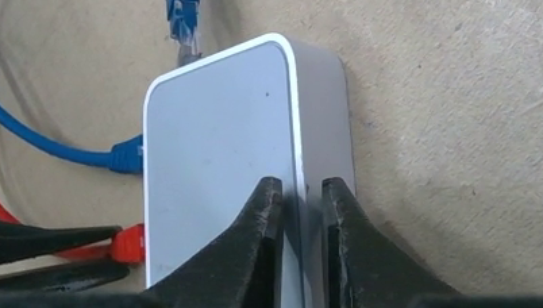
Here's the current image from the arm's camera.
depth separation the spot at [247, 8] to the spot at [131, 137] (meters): 0.044
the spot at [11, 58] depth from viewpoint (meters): 0.338
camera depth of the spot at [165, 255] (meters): 0.181
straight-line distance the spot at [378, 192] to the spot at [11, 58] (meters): 0.259
